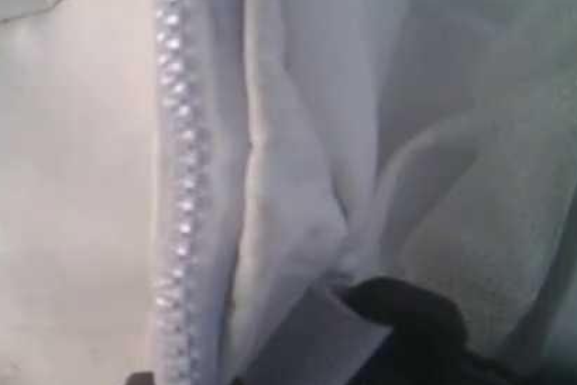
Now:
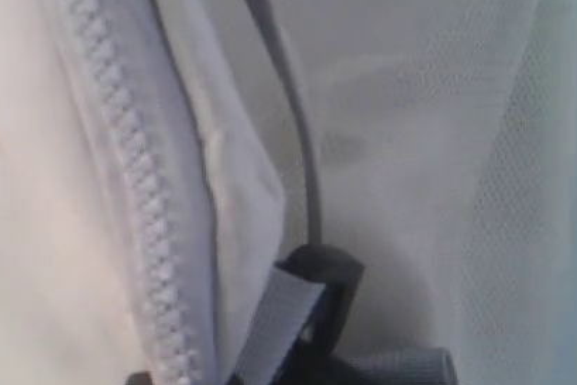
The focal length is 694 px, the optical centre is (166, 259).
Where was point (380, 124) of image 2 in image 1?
out of view
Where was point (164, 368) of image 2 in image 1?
moved
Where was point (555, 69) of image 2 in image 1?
out of view
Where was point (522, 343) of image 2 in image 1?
out of view
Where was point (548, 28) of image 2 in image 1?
out of view
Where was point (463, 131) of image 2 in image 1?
out of view
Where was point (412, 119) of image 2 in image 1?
out of view
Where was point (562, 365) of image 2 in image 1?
out of view
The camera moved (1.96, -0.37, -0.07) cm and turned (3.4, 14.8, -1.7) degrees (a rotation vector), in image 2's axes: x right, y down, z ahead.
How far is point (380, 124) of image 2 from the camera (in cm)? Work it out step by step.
In image 1: out of view, so can't triangulate
Depth ≈ 23.0 cm
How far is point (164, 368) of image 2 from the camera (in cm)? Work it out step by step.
In image 1: it moved, so can't triangulate
Depth ≈ 10.0 cm
